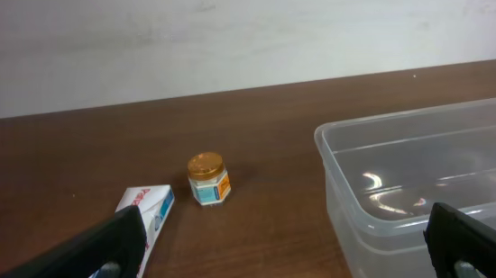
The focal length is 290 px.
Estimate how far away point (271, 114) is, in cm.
51.9
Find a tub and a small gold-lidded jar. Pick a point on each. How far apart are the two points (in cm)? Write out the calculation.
Tub: at (382, 246), depth ≈ 20.3 cm
Small gold-lidded jar: at (208, 178), depth ≈ 31.8 cm
Offset across the image ≈ 15.4 cm
Depth offset = 31.8 - 20.3 = 11.5 cm
Distance = √(offset across the image² + depth offset²) = √(15.4² + 11.5²) = 19.2 cm
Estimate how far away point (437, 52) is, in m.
0.665
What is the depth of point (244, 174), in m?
0.383
